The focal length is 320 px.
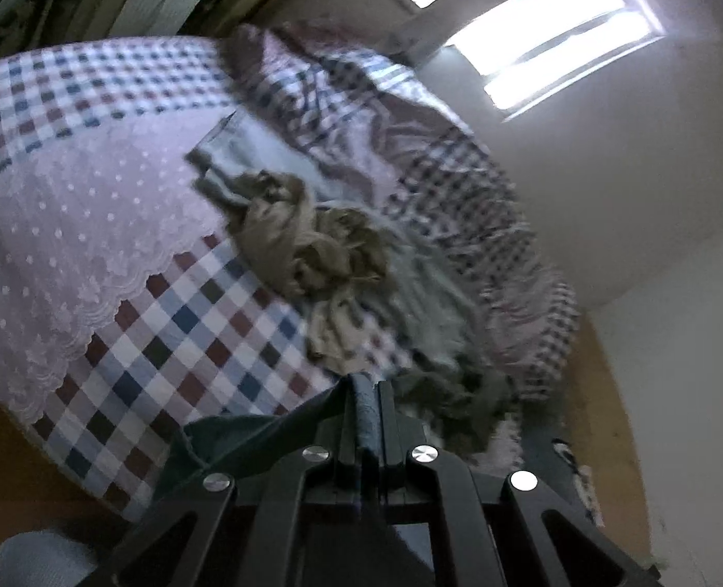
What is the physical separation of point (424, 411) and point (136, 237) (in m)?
0.53

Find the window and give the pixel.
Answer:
(528, 28)

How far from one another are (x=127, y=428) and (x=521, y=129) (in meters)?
1.59

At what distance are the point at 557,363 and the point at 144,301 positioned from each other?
3.808 feet

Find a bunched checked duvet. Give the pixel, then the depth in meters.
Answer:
(424, 147), 0.887 meters

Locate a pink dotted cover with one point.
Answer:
(61, 219)

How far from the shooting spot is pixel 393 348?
0.58 m

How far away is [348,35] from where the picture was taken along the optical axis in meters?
0.90

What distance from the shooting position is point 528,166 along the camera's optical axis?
4.099 feet

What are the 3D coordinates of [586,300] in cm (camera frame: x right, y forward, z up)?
(130.4, 152.2, -2.6)

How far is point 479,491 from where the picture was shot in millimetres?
66

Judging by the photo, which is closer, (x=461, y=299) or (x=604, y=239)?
(x=461, y=299)

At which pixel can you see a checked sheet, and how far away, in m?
(175, 323), 0.289 m

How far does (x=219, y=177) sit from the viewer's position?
41.4cm

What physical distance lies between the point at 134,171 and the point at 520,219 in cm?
121.8

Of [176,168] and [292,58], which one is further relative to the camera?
[292,58]

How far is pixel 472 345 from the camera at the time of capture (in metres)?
0.87

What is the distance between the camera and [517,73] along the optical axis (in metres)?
1.10

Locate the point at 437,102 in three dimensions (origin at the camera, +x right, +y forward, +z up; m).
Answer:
(0.268, 0.973, 0.686)

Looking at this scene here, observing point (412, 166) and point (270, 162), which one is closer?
point (270, 162)

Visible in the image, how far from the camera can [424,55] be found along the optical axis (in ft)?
3.31
